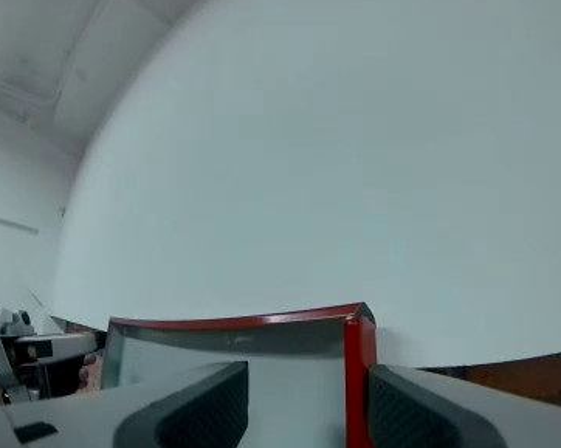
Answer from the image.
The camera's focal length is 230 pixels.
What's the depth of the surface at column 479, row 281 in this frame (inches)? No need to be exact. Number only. 4
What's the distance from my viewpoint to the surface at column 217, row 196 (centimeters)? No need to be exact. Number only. 27
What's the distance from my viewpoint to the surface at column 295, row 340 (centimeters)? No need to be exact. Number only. 13
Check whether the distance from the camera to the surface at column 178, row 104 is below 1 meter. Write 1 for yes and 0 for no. 1
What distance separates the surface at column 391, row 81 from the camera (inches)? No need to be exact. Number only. 7
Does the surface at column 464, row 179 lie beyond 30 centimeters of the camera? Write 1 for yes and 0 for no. 0
